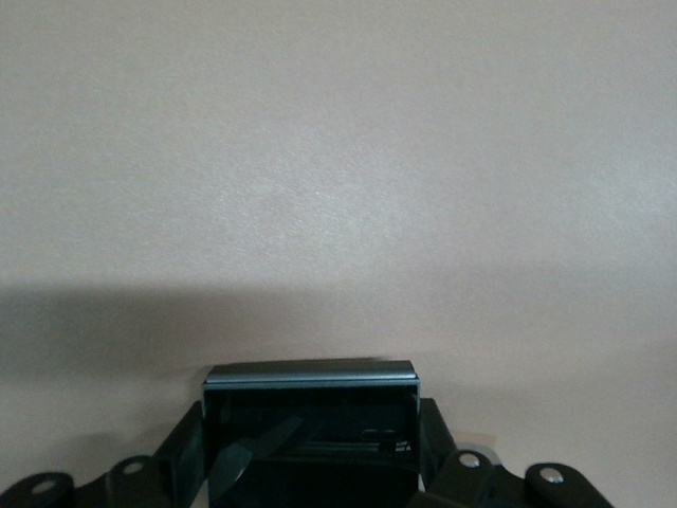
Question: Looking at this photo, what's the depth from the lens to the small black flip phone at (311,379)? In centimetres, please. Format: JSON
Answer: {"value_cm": 13.7}

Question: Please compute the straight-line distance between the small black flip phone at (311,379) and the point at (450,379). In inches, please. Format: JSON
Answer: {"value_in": 2.7}

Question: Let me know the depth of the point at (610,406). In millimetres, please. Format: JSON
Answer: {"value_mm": 195}

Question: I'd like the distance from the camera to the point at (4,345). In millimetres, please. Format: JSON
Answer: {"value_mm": 136}

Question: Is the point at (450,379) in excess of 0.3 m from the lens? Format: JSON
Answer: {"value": false}

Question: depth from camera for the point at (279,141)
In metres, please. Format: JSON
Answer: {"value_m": 0.159}

